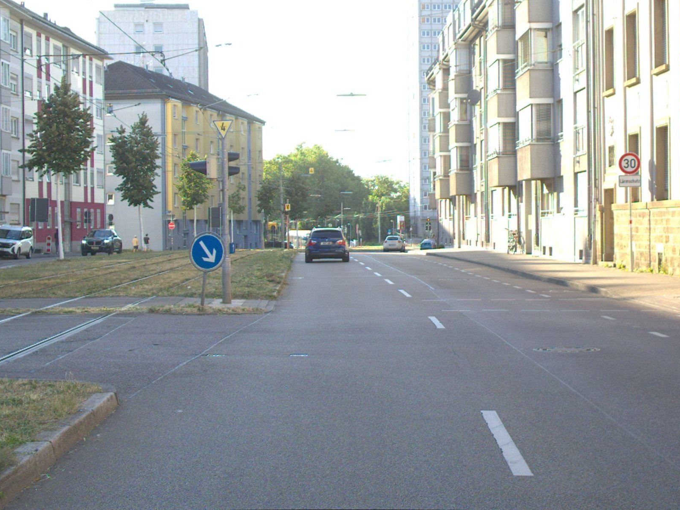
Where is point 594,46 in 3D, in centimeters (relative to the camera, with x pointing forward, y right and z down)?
(4784, 837, -682)

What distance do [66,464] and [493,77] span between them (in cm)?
6903

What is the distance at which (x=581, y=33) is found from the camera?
5000 centimetres

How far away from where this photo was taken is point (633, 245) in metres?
42.3

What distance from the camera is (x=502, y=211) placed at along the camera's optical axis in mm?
73549

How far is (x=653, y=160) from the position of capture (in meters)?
38.8

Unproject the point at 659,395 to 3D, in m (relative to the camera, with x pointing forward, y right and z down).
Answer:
(12.94, 2.84, 1.24)

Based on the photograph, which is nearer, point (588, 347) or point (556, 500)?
point (556, 500)

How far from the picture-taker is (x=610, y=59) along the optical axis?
45322 millimetres

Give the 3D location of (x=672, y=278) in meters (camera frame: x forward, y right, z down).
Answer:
(35.25, 8.05, 0.55)

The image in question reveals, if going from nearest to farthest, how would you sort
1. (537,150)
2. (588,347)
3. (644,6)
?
(588,347)
(644,6)
(537,150)

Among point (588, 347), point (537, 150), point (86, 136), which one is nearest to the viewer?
point (588, 347)

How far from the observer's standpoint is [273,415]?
11.4m

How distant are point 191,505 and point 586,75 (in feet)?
142

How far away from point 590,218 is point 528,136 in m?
14.7

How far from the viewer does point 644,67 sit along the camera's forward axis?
135 ft

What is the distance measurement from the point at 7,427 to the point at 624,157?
36.6 meters

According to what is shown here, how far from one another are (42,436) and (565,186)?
152 ft

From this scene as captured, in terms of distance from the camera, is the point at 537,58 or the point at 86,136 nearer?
the point at 537,58

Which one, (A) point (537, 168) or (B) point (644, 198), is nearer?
(B) point (644, 198)

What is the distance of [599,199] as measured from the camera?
154 feet

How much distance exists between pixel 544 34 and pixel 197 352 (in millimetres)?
38843

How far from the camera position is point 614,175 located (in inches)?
1784
